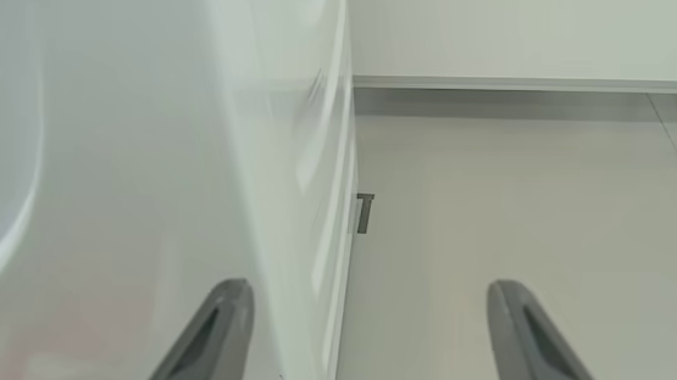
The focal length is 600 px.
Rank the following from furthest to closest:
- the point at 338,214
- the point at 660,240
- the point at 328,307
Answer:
the point at 660,240 → the point at 338,214 → the point at 328,307

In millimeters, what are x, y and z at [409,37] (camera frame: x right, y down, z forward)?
(96, -207, 865)

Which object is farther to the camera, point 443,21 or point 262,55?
point 443,21

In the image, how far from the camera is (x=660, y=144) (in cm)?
87.9

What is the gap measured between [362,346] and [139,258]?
0.354 m

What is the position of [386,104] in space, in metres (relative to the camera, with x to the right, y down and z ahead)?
(0.078, -0.141, 1.030)

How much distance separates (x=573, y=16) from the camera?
32.42 inches

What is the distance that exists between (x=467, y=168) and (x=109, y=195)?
652mm

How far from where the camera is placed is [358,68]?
898mm

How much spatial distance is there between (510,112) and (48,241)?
2.696 ft

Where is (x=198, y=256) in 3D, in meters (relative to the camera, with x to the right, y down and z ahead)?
(-0.068, 0.032, 0.288)

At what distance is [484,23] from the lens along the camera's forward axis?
0.843 m

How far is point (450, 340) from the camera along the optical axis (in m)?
0.597

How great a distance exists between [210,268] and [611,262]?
0.541 meters

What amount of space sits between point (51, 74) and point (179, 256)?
96 millimetres

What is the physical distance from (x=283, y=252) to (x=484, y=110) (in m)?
0.733

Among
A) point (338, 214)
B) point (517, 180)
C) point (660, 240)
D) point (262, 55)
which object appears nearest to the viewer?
point (262, 55)

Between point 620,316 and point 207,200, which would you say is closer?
point 207,200

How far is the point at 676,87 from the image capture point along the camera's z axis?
33.77 inches

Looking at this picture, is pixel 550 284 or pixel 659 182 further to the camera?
pixel 659 182

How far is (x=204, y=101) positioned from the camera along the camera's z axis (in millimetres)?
241

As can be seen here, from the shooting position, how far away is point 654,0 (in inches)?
31.48

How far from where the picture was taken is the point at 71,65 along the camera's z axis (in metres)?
0.236
